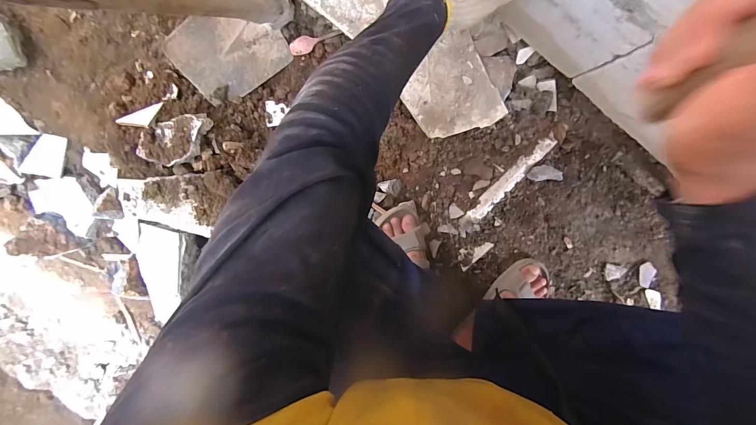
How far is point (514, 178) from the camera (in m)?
0.683
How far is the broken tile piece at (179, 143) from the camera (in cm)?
62.8
